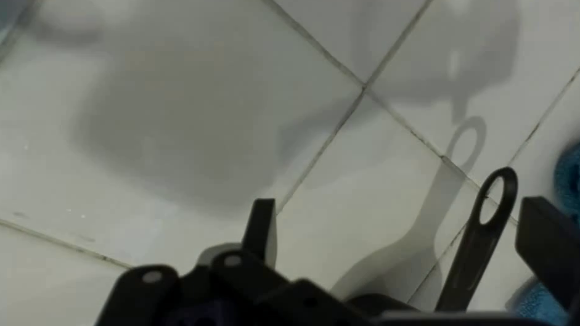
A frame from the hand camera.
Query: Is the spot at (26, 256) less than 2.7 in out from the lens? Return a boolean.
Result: False
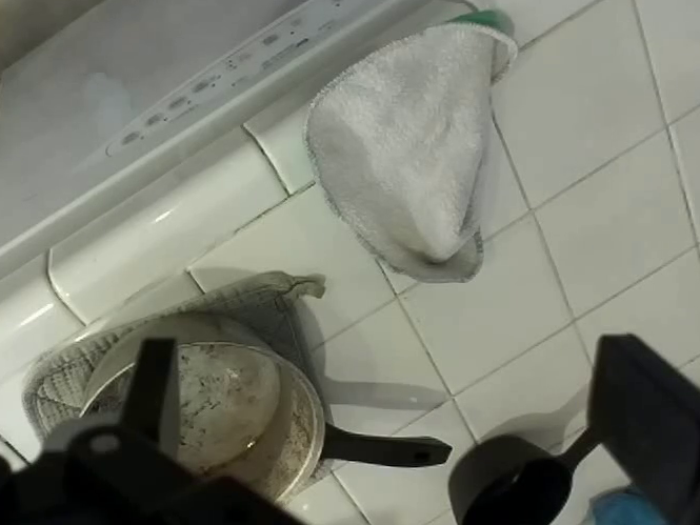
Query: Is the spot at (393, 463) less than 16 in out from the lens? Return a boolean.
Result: False
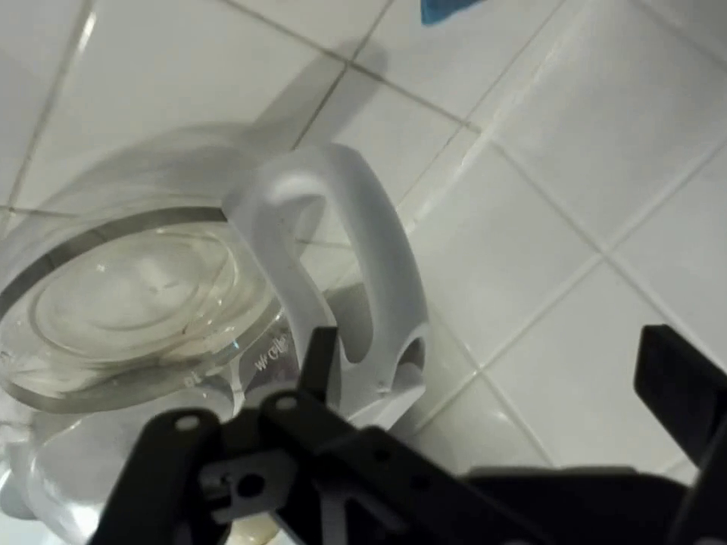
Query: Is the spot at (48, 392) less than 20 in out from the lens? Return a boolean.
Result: True
